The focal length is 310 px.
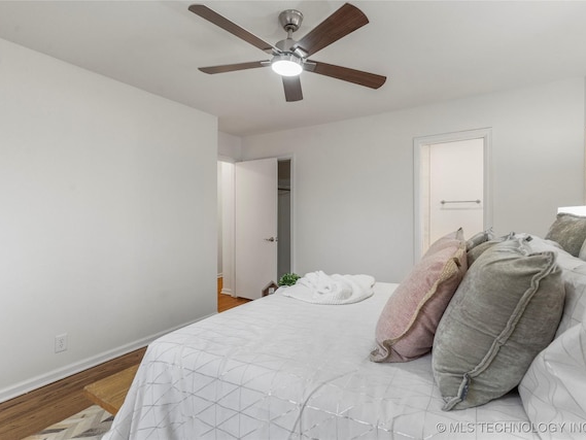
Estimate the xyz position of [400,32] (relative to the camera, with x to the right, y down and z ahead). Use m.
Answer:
(0.72, -1.25, 2.09)

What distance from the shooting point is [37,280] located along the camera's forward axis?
2.37 m

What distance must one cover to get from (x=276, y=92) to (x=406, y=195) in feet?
6.02

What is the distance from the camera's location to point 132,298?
299 centimetres

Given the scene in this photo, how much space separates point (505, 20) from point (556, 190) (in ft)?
5.78

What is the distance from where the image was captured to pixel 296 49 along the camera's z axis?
182 cm

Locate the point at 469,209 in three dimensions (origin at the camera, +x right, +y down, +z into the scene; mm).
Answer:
(2486, -146, 4401)

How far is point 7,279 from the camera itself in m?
2.22

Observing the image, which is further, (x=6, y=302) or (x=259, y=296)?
(x=259, y=296)

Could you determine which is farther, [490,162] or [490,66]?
[490,162]

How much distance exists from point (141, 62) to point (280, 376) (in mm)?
2595

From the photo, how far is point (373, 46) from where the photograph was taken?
7.42 ft

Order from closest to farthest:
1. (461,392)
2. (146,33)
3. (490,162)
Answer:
1. (461,392)
2. (146,33)
3. (490,162)

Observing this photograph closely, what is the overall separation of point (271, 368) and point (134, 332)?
95.0 inches

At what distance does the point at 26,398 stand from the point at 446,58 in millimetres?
3999

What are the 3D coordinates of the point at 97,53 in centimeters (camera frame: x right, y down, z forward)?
(-148, -127, 239)

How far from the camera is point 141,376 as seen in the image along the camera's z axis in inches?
53.2

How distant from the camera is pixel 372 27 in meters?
2.03

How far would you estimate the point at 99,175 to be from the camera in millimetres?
2750

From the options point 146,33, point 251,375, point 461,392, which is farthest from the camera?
point 146,33

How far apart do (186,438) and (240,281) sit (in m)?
3.59

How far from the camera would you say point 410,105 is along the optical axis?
349 cm

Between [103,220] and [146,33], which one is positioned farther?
[103,220]
